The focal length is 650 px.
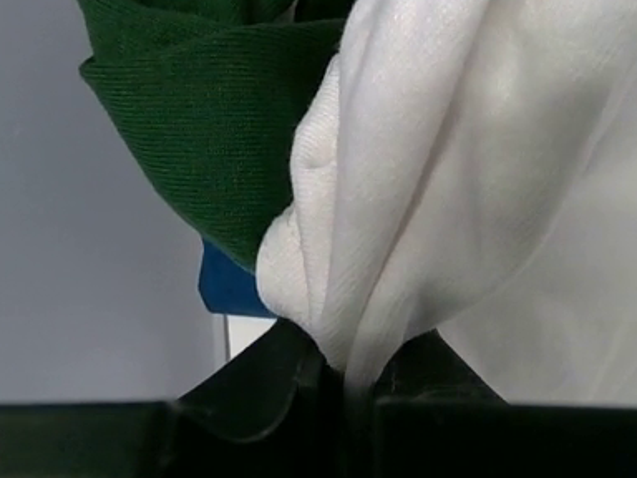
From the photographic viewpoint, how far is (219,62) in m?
0.126

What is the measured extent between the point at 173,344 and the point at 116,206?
0.100m

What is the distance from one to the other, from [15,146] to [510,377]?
0.285m

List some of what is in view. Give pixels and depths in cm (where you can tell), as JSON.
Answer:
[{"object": "blue tee", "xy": [229, 284], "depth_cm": 41.0}, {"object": "green sleeve", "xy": [204, 65], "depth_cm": 12.6}, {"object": "white tee", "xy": [569, 115]}]

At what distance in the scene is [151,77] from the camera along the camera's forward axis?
128mm

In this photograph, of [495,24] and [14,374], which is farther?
[14,374]

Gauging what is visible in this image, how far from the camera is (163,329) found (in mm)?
439

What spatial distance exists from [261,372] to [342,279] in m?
0.017

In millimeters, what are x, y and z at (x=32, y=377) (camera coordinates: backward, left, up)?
(-364, 150, -73)

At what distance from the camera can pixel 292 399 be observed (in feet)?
0.260

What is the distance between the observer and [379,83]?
89 mm

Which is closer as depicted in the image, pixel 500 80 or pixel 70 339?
pixel 500 80

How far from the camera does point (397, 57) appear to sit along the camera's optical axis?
0.087 meters

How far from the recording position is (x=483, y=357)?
173 mm

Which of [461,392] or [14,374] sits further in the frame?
[14,374]

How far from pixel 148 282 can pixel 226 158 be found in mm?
313

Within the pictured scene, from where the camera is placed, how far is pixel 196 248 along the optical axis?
462 mm

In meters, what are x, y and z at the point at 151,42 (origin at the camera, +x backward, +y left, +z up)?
(-0.128, 0.032, 0.038)
